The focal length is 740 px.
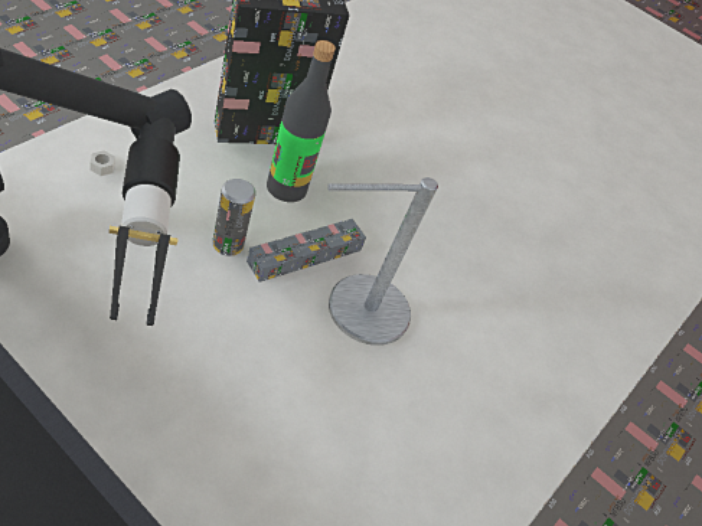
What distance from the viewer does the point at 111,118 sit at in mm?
966

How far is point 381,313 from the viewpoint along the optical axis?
1.205 m

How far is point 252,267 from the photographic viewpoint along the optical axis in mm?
1202

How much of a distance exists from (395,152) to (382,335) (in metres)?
0.462

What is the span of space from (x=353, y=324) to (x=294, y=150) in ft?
1.011

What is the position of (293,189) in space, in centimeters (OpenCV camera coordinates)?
(-10.3, -12.9, 130.7)

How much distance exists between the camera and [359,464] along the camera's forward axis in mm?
1039

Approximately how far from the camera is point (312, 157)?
126.2 cm

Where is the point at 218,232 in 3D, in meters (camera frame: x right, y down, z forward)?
(-0.213, -0.049, 1.179)

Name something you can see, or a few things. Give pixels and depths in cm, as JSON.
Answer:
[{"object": "box", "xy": [304, 250], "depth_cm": 121.8}, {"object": "bottle", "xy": [301, 130], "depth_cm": 120.7}, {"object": "can", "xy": [234, 216], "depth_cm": 114.0}]

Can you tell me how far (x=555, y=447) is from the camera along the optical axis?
1147mm

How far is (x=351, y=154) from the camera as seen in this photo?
1.456 m

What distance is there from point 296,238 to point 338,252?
0.260 feet

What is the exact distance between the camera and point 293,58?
127.4cm

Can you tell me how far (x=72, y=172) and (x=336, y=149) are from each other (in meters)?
0.501
